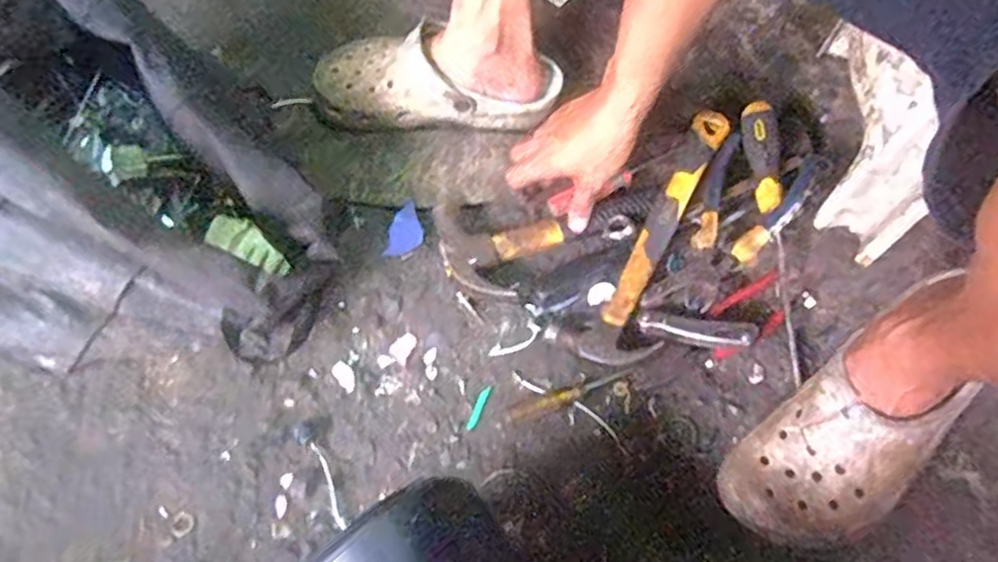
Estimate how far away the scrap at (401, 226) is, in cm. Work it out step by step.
Opposite edges: (411, 202), (401, 255)
Physical span across the view ≈ 5.6 cm
Span in pixels = √((411 - 401)² + (255 - 202)²) = 54 px
Focal length ≈ 670 px
Distance = focal length · physical span / span in pixels = 670 · 5.6 / 54 = 69.5 cm
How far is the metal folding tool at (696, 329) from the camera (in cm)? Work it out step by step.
Opposite edges: (636, 322), (756, 339)
Physical span across the view ≈ 11.0 cm
Span in pixels = √((756 - 636)² + (339 - 322)²) = 121 px
Distance = focal length · physical span / span in pixels = 670 · 11.0 / 121 = 60.9 cm
